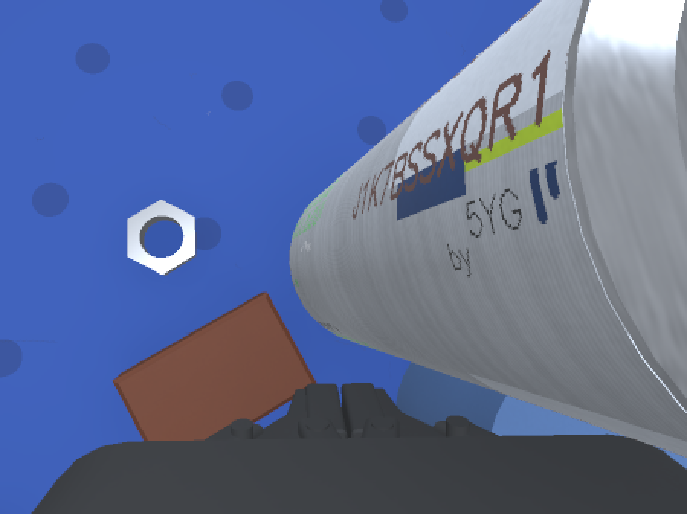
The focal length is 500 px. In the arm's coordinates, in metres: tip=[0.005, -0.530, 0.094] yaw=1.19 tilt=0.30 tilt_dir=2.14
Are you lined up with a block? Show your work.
Block: pixel (216, 375)
Where the gripper would land: (312, 403)
Offset right in the picture ≈ -0.031 m
Offset up in the picture ≈ 0.012 m
Picture right, in the arm's axes = (cos(yaw), sin(yaw)) = (cos(1.19), sin(1.19)) = (0.372, 0.928)
Picture up, in the arm's axes = (-sin(yaw), cos(yaw)) = (-0.928, 0.372)
Move = offset right · picture right + offset up · picture up = -0.031 · (0.372, 0.928) + 0.012 · (-0.928, 0.372) = (-0.023, -0.024) m
Target = tip + move = (0.005, -0.530) + (-0.023, -0.024) = (-0.018, -0.554) m
Length of the move = √((-0.023)² + (-0.024)²) = 0.033 m
Lined up (within 0.02 m)? 0.033 ≥ 0.02, so no
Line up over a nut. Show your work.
Nut: pixel (148, 220)
Where the gripper would land: (312, 403)
Offset right in the picture ≈ -0.051 m
Offset up in the picture ≈ 0.056 m
Picture right, in the arm's axes = (cos(yaw), sin(yaw)) = (cos(1.19), sin(1.19)) = (0.372, 0.928)
Picture up, in the arm's axes = (-sin(yaw), cos(yaw)) = (-0.928, 0.372)
Move = offset right · picture right + offset up · picture up = -0.051 · (0.372, 0.928) + 0.056 · (-0.928, 0.372) = (-0.071, -0.026) m
Target = tip + move = (0.005, -0.530) + (-0.071, -0.026) = (-0.066, -0.556) m
Length of the move = √((-0.071)² + (-0.026)²) = 0.076 m
Lined up before moving (within 0.02 m)? 0.076 ≥ 0.02, so no
